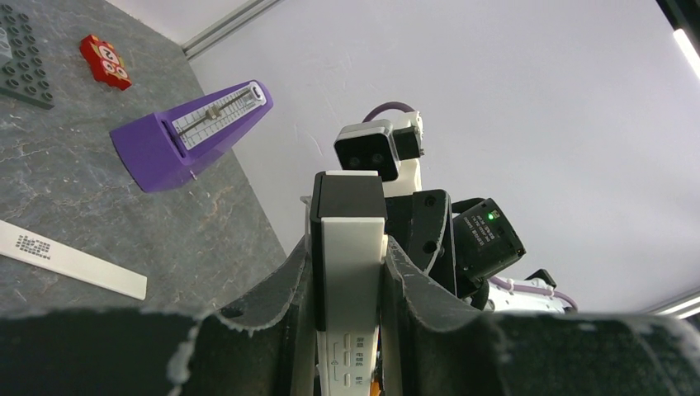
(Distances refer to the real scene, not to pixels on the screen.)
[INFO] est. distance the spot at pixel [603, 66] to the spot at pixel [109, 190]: 922 mm.
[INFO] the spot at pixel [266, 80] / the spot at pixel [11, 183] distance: 613 mm.
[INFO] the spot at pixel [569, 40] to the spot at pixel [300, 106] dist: 610 mm.
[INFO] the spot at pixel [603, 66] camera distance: 746 mm.
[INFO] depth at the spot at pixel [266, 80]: 860 mm.
